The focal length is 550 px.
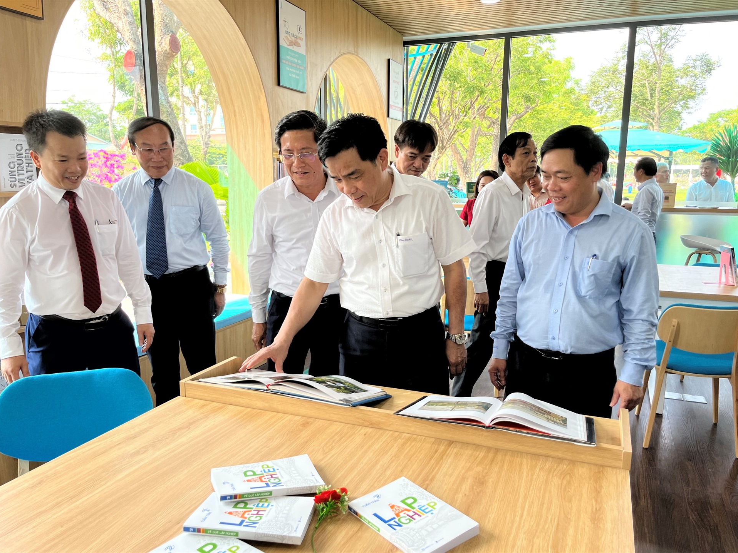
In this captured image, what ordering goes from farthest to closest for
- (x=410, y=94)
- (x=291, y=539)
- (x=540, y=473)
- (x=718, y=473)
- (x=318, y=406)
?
(x=410, y=94) > (x=718, y=473) > (x=318, y=406) > (x=540, y=473) > (x=291, y=539)

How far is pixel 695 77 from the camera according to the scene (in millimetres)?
6907

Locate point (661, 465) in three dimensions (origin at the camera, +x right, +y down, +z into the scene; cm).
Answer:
(158, 102, 296)

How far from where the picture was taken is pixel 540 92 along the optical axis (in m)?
7.57

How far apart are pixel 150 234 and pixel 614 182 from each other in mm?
6288

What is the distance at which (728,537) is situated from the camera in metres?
2.30

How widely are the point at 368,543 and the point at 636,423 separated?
295 centimetres

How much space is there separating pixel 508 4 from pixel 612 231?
17.8 feet

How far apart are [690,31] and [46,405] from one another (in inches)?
313

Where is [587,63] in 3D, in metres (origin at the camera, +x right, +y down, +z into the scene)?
(2.89, -2.82, 7.27)

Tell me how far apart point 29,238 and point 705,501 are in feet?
10.5

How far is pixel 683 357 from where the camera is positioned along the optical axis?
10.8ft

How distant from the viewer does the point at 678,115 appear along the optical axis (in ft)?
23.1

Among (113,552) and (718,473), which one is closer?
(113,552)

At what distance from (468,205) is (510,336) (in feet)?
12.0

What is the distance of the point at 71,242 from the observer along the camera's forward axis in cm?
230

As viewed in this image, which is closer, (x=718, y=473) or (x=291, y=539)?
(x=291, y=539)

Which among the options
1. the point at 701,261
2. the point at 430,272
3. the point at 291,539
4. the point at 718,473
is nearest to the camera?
the point at 291,539

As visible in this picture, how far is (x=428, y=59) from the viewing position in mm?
8097

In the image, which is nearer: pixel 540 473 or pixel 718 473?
pixel 540 473

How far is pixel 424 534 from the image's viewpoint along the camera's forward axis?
1051mm

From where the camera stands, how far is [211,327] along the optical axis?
3247mm

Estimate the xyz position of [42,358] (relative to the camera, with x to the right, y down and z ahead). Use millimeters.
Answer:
(-1342, 339, 2273)
